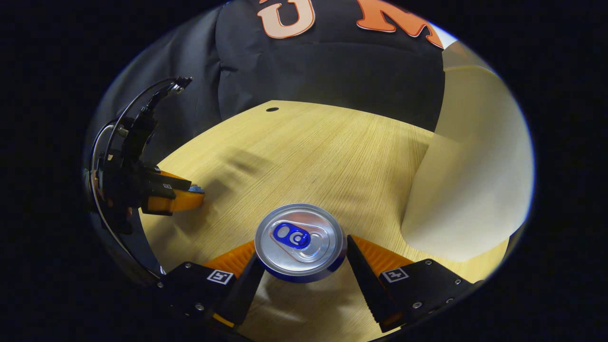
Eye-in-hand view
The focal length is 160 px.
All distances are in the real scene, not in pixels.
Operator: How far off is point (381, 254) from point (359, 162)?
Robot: approx. 22.8cm
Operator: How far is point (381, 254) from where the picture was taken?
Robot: approx. 9.6cm
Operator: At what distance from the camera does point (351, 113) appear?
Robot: approx. 47.7cm
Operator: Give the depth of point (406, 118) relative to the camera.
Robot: approx. 41.0cm
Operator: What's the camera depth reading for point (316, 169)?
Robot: approx. 28.6cm
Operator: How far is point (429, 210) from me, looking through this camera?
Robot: approx. 11.8cm
